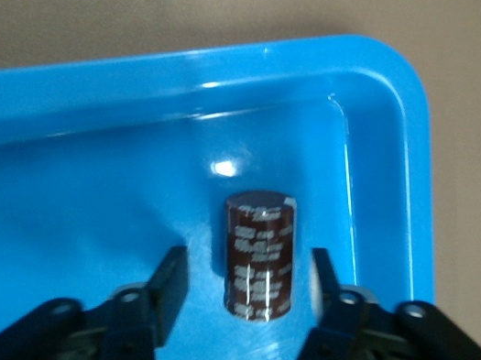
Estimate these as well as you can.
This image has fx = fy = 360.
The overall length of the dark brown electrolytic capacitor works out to 53 mm.
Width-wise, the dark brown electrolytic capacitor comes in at 27 mm.
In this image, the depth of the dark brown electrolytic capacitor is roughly 137 mm.
